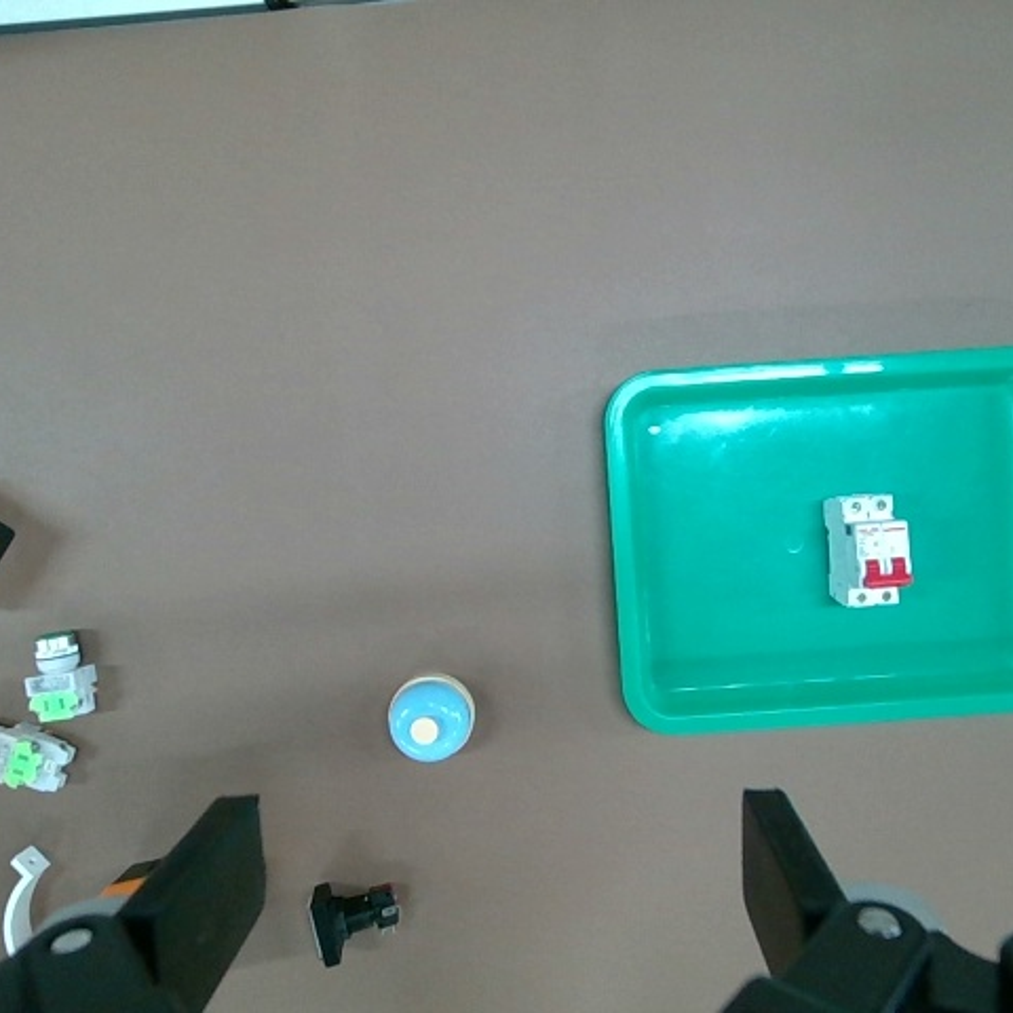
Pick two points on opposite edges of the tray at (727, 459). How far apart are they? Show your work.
Real span ≈ 26.3 cm
Edges: (832, 359), (857, 721)
Span in pixels = √((857 − 832)² + (721 − 359)²) = 363 px
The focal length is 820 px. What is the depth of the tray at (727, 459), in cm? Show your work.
Distance from the camera = focal length × real span / span in pixels = 820 × 26.3 / 363 = 59.4 cm
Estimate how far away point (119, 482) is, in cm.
61.8
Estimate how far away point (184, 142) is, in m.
0.60
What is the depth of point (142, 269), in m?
0.61
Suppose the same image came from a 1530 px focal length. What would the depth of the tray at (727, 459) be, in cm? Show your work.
Distance from the camera = focal length × real span / span in pixels = 1530 × 26.3 / 363 = 110.9 cm
